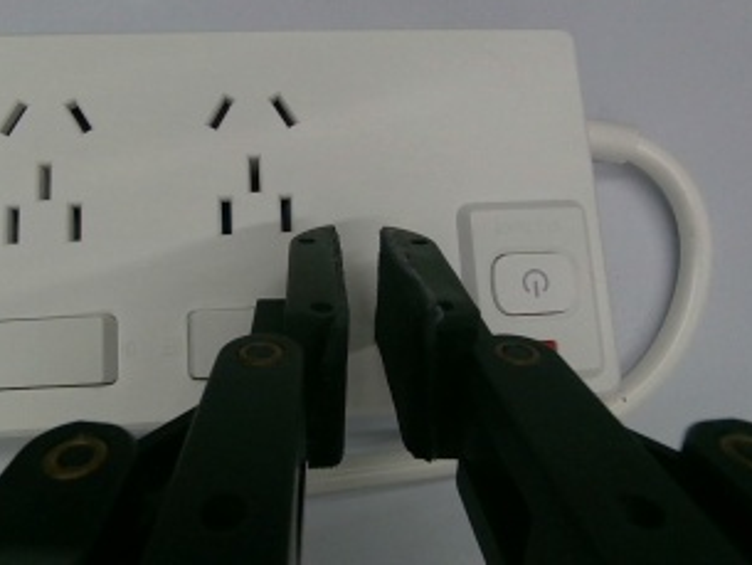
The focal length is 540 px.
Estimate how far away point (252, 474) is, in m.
0.052
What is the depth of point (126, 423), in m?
0.106
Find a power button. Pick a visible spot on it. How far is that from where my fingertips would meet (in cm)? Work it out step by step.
Where the fingertips would meet: pixel (366, 304), depth ≈ 11.4 cm
Power button: pixel (536, 280), depth ≈ 11.4 cm
Ahead = object depth − fingertip depth = 11.4 − 11.4 = 0.0 cm
Right of the fingertips ≈ 3.6 cm
Down from the fingertips ≈ -0.5 cm
Total distance = √(ahead² + right² + down²) = √(0.0² + 3.6² + (-0.5)²) = 3.6 cm
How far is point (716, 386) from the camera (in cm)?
14.0
